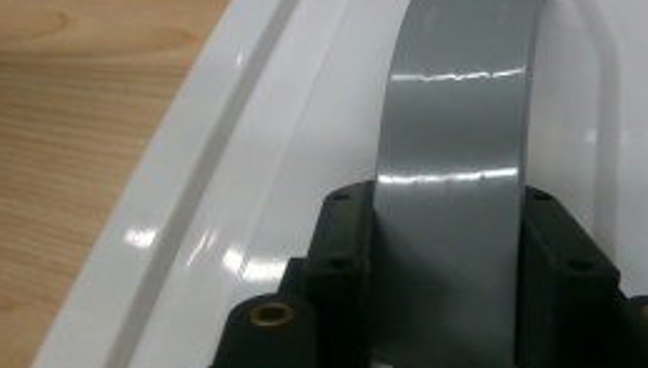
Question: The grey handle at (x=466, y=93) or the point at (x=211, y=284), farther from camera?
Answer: The point at (x=211, y=284) is the farther one.

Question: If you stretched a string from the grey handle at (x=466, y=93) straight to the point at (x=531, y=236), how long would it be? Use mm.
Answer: ~27 mm

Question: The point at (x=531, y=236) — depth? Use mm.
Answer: Around 80 mm.

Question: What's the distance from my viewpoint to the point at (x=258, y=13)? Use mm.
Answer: The camera is 181 mm from the point at (x=258, y=13).

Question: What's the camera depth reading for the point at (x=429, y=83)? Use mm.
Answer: Depth: 94 mm.

